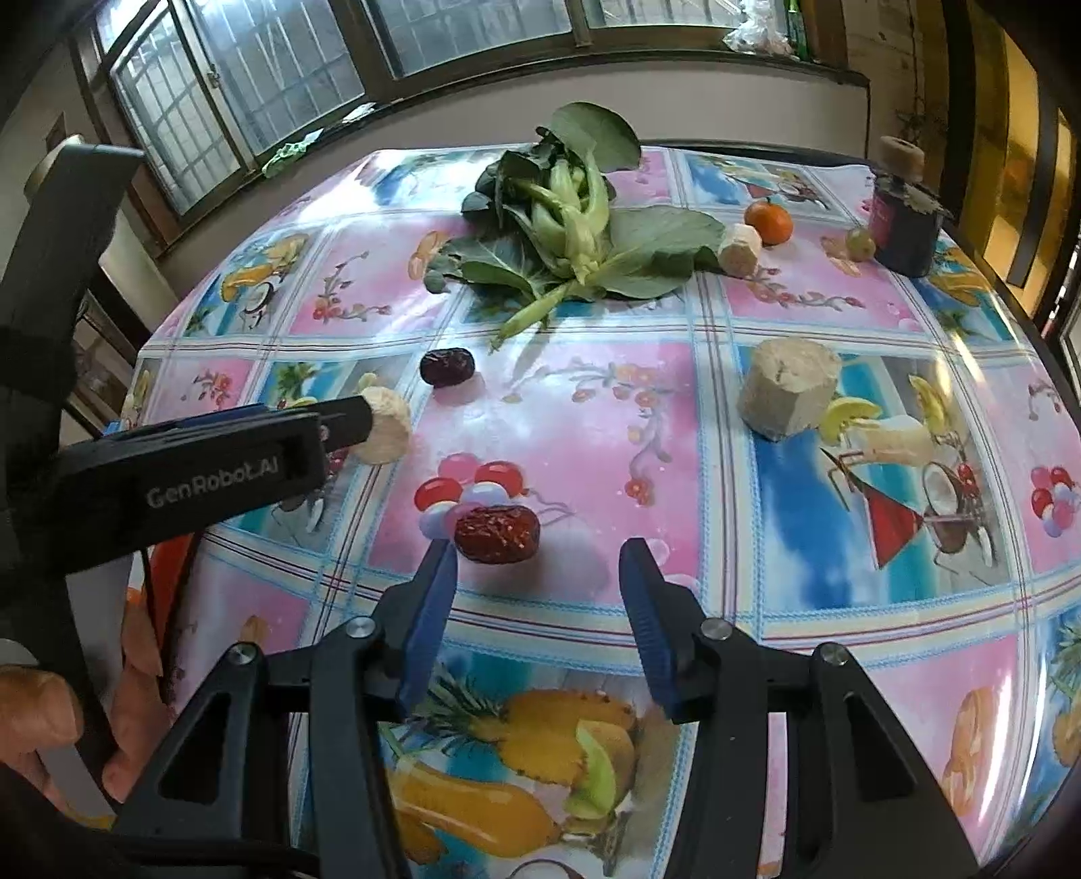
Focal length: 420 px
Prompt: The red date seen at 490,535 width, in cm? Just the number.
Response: 2

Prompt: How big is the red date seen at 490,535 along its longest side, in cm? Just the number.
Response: 3

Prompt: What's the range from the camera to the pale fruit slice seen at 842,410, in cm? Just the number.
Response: 14

